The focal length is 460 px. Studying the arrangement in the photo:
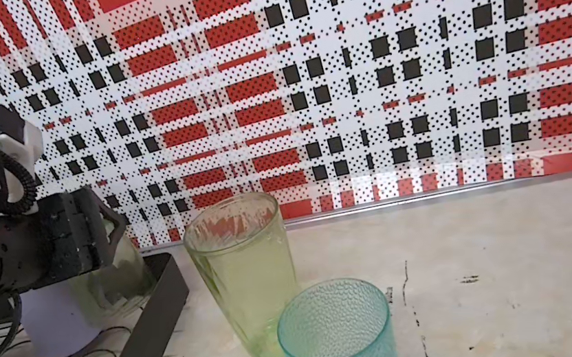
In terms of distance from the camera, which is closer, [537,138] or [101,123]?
[537,138]

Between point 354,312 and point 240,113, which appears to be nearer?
point 354,312

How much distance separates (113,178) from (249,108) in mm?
251

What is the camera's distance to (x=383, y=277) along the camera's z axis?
491 millimetres

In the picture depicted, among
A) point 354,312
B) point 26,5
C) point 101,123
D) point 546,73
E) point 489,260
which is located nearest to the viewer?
point 354,312

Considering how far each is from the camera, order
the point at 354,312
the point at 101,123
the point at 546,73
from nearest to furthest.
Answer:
the point at 354,312
the point at 546,73
the point at 101,123

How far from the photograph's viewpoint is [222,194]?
0.708 m

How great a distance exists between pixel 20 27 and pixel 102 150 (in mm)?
179

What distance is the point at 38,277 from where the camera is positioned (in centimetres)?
36.5

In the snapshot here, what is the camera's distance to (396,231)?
1.822 feet

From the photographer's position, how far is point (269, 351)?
405 millimetres

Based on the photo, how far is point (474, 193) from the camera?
605 mm

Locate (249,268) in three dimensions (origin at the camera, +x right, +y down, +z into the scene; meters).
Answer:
(-0.029, 0.068, 0.360)

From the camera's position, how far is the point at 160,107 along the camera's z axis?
25.55 inches

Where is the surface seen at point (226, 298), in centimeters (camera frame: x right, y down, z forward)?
(-5.0, 9.4, 37.3)

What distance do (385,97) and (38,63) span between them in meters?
0.467

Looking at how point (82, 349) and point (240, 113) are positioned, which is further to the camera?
point (240, 113)

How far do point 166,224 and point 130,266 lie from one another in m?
0.278

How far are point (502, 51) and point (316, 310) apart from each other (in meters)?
0.377

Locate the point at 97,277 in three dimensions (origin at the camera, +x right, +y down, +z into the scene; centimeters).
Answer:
(-19.0, 9.4, 44.5)

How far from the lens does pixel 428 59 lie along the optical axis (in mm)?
573

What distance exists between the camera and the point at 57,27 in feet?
2.005

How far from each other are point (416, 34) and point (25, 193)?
1.453 feet
